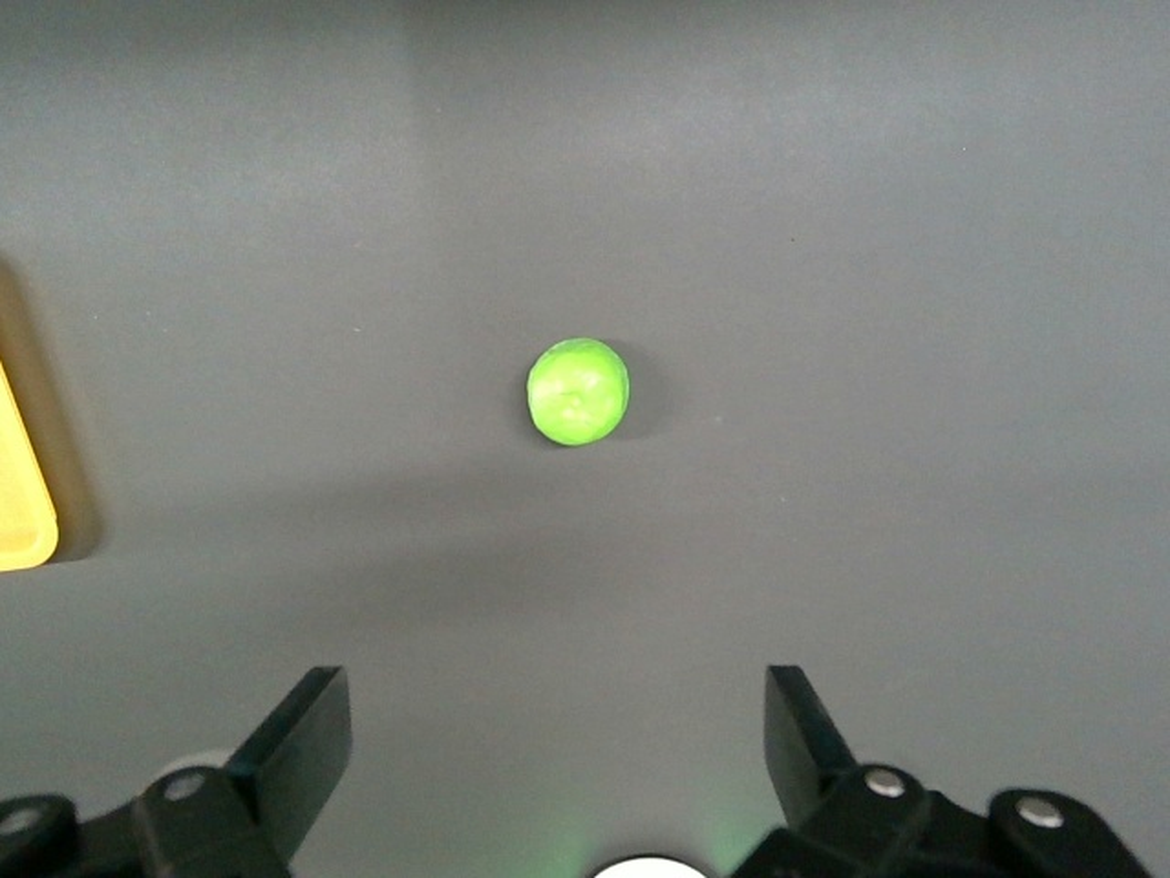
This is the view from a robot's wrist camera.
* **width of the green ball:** 71 mm
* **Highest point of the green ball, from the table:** 70 mm
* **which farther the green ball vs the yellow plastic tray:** the yellow plastic tray
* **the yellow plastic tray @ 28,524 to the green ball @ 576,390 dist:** 488 mm
